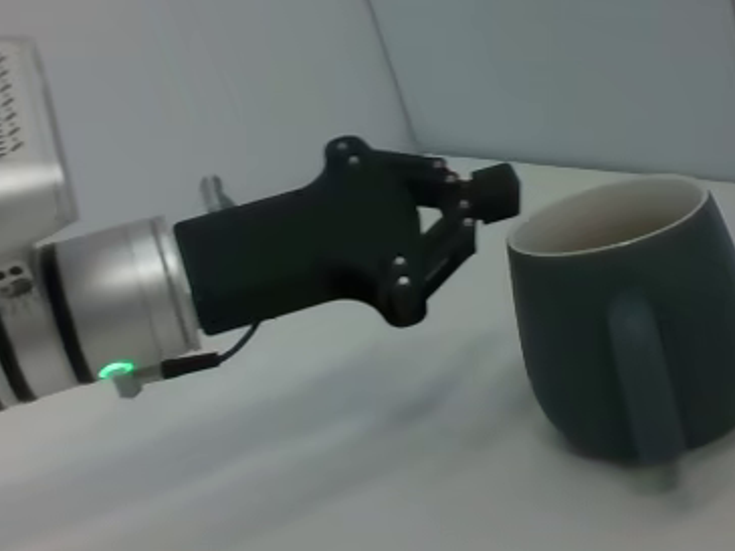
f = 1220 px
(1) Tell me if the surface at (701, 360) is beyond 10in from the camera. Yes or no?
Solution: Yes.
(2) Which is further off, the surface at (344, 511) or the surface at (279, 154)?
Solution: The surface at (279, 154).
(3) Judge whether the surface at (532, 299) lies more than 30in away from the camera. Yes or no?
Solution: No.
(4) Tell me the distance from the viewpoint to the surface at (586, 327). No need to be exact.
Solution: 18in.
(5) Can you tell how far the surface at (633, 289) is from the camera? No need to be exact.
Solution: 17in.
